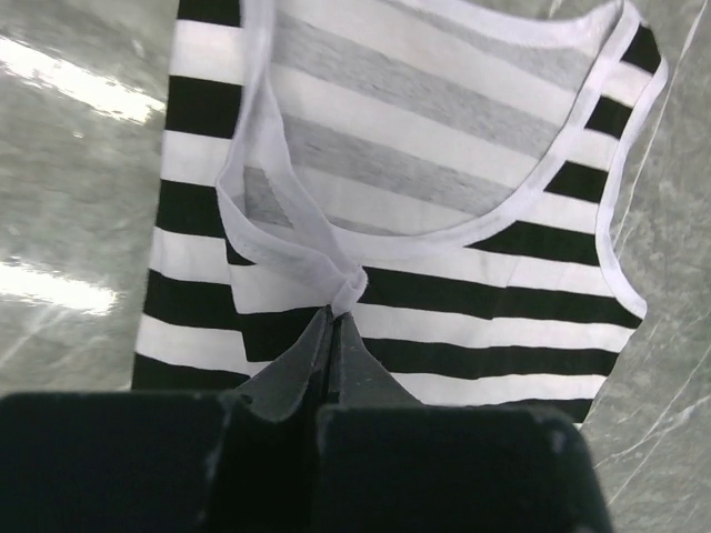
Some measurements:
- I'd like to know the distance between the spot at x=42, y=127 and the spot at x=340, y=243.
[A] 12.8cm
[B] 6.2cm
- A
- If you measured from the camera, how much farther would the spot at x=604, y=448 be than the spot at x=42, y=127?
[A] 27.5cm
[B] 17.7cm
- B
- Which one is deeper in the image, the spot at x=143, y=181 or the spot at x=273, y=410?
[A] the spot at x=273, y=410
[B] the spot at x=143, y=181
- B
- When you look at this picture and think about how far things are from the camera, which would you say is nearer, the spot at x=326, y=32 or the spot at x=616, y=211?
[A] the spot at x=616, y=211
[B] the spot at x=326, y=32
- B
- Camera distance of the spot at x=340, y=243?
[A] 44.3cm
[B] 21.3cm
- B
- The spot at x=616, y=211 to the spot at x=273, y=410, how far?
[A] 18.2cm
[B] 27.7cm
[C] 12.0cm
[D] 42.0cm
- B
